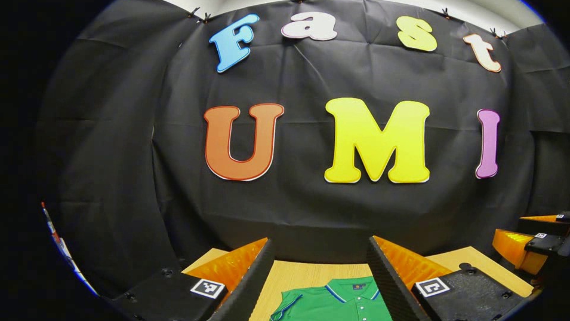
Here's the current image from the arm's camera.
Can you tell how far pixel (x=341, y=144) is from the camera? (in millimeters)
543 millimeters
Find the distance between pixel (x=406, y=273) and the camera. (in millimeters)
72 millimeters
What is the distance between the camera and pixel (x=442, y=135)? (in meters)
0.458 meters
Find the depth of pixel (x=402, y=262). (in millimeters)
85 millimeters
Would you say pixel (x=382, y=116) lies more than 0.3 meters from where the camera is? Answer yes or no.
Yes
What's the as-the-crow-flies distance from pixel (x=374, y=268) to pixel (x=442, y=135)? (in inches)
23.4 inches
